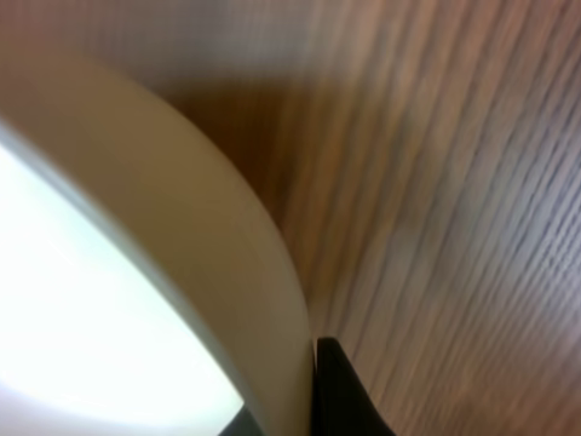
Prompt: Can you tell how far the spot at [360, 408] is from the camera?
Response: 2.4 inches

Prompt: Can you tell how far the spot at [309, 258] is from the camera?
Response: 7.2 inches

Prompt: Can you tell how far the spot at [569, 275] is from the camera?
Response: 6.1 inches

Prompt: Can you tell how far the spot at [92, 330] is from the camera?
Response: 5.5 inches

Prompt: Can you tell how far the spot at [6, 258] is from the camera?
Response: 5.3 inches

Prompt: Can you tell how far the spot at [312, 396] is from the camera?
Response: 2.9 inches

Prompt: Based on this photo, what's the distance between the spot at [312, 396] and the spot at [510, 367]?
Response: 5.6 inches

Prompt: How long would a straight line from the spot at [360, 408] to the spot at [92, 330] be?
Response: 4.4 inches

